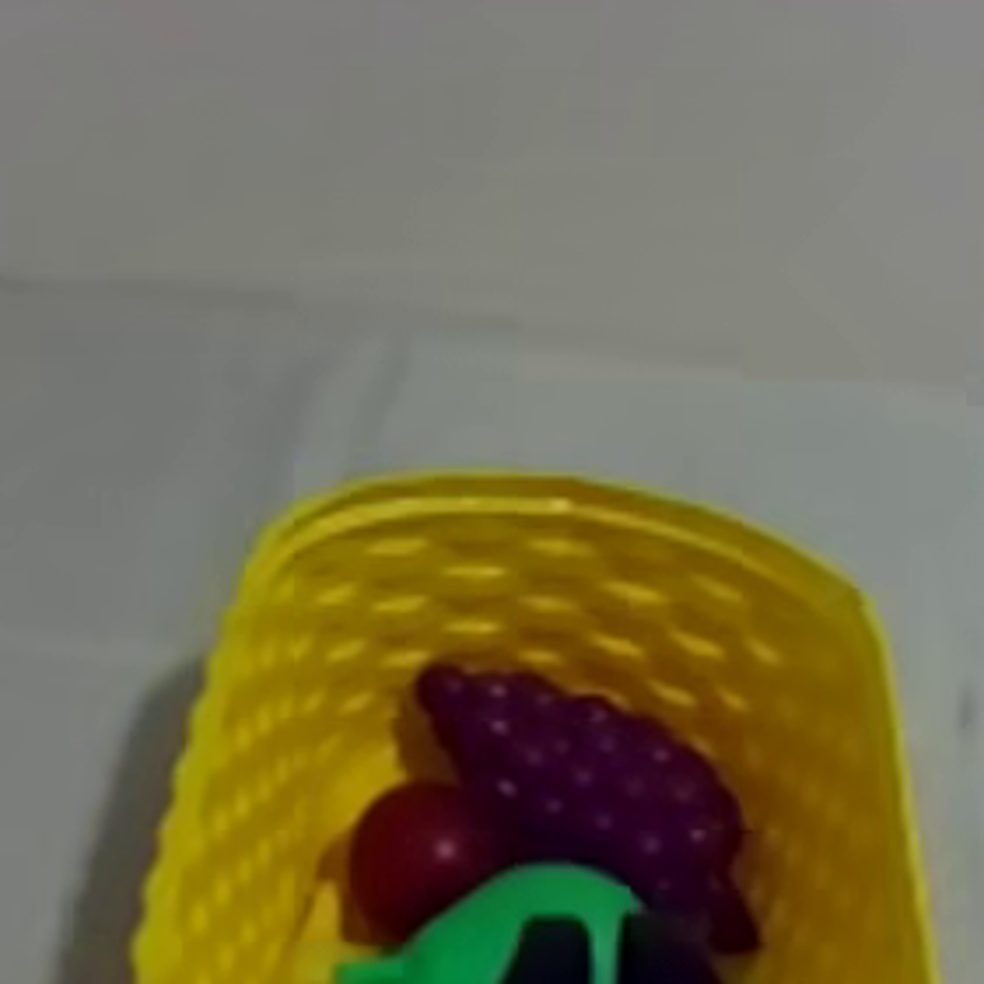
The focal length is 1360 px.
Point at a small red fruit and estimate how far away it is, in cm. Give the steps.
Location: (432, 842)
Edge pixels: (350, 899), (477, 806)
Size in pixels = √((477 - 350)² + (899 - 806)²) = 157 px
Actual size ≈ 4.7 cm
Depth = focal length × actual size / size in pixels = 1360 × 4.7 / 157 = 40.7 cm
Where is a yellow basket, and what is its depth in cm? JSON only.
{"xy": [579, 579], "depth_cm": 42.5}
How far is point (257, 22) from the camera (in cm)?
53.4
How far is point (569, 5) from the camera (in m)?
0.527
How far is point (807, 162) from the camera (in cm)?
57.0
